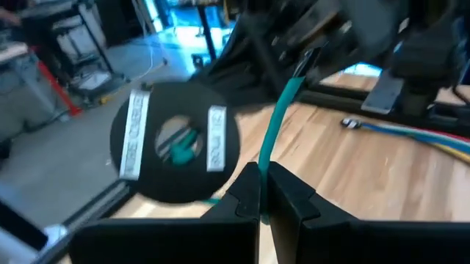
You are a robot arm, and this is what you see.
I'm about to grab the black disc-shaped spool. How wide is it? -> 5.0 cm
Depth estimate for the black disc-shaped spool, please. -> 12.0 cm
